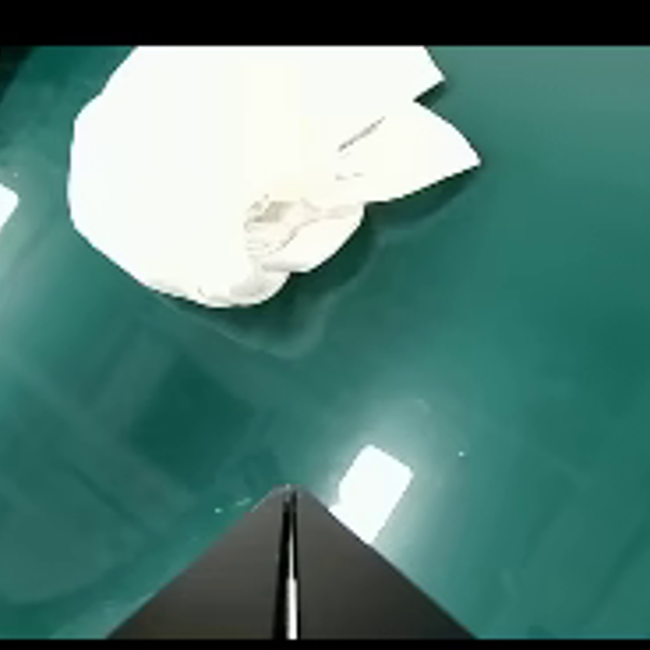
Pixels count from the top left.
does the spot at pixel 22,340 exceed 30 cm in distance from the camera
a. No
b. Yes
b. Yes
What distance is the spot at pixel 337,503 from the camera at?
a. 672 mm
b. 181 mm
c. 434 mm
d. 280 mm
c. 434 mm
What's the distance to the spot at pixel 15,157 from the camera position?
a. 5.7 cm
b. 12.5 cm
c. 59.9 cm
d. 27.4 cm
c. 59.9 cm
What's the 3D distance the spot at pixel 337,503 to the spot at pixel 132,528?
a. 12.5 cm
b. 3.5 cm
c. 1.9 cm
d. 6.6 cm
a. 12.5 cm
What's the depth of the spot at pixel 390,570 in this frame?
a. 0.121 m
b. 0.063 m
a. 0.121 m
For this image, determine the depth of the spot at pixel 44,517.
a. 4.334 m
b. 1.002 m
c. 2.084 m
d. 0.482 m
d. 0.482 m
